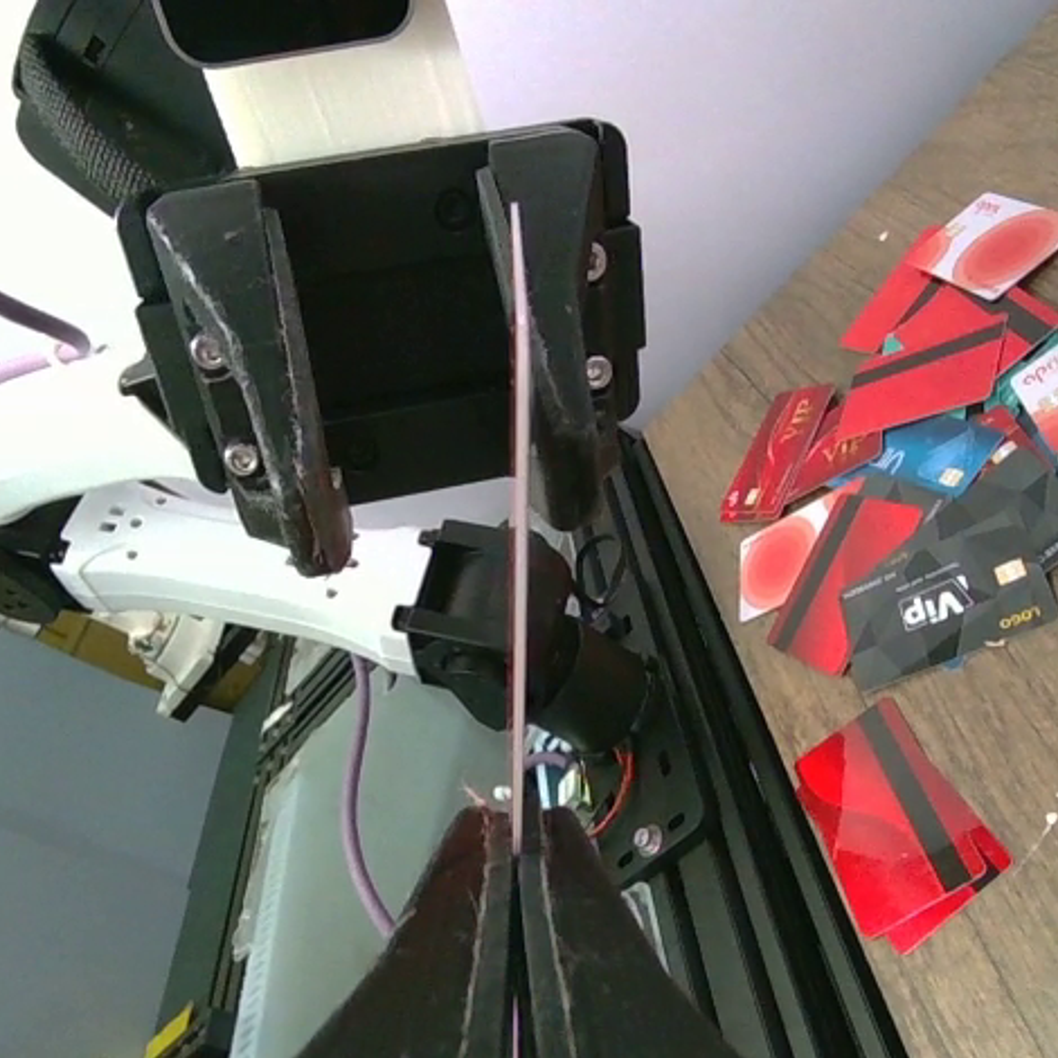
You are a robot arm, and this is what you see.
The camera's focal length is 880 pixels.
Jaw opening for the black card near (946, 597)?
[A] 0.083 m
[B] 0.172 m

[A]

